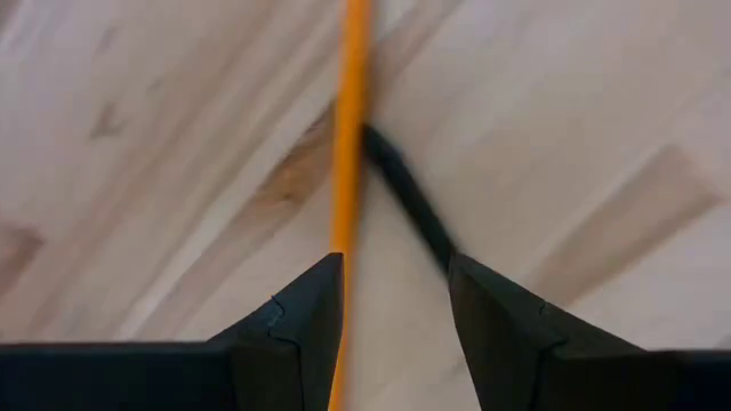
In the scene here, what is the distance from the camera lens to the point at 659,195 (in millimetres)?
133

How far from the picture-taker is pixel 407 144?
0.409ft

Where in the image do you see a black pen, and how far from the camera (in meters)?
(412, 206), 0.129 meters

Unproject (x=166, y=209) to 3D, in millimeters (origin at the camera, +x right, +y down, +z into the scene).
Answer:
(-70, 0, 127)

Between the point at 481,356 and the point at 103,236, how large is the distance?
0.425ft

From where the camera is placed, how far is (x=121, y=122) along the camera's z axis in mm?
119

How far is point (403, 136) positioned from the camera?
0.406 feet

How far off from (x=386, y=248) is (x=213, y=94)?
78 mm

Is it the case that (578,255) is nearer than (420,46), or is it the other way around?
(420,46)

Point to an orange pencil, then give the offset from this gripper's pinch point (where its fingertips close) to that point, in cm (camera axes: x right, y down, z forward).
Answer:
[347,171], offset (-1.7, -3.2, 1.5)

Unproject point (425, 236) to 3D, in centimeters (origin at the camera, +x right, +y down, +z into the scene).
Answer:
(2.0, 1.0, 13.2)

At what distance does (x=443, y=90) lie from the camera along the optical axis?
12.0 cm

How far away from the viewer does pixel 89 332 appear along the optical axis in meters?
0.139

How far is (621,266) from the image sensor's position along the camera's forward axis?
0.140 metres

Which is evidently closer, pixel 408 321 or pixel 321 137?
pixel 321 137

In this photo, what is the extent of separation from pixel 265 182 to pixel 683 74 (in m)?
0.144

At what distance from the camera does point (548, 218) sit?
0.439ft

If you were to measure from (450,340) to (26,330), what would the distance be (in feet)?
0.529

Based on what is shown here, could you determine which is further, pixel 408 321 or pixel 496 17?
pixel 408 321
